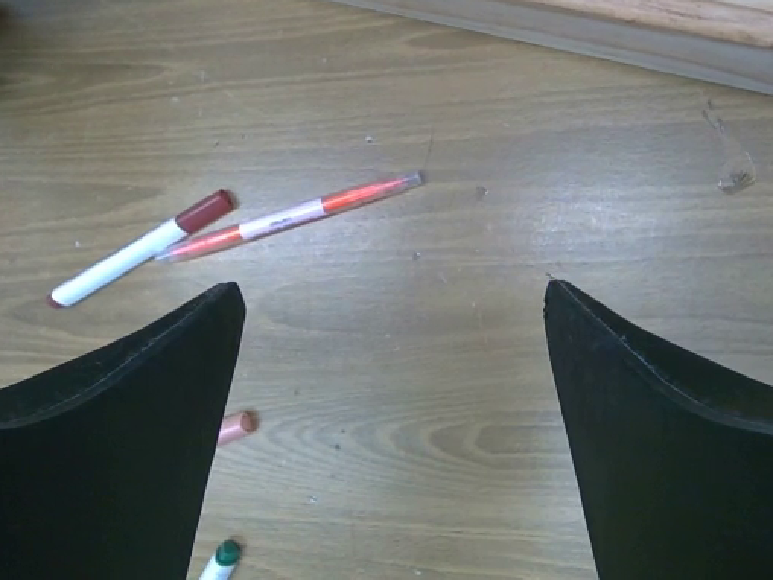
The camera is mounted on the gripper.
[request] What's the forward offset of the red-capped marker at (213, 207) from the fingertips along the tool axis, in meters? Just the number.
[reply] 0.138
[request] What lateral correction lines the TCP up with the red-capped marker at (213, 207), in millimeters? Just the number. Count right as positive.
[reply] -105
